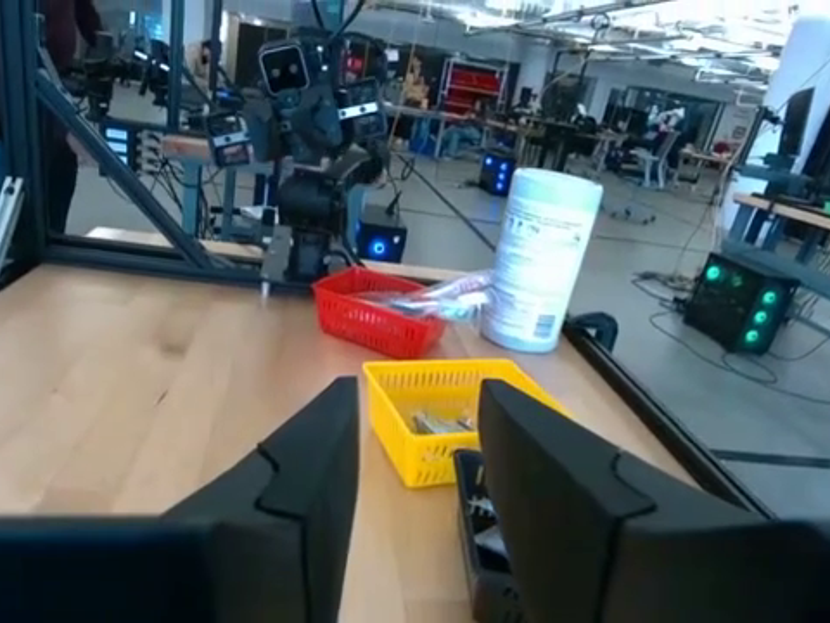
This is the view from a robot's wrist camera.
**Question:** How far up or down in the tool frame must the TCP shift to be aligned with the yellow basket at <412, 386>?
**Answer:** 18.7 cm down

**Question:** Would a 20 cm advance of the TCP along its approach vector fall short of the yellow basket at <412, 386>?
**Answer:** Yes

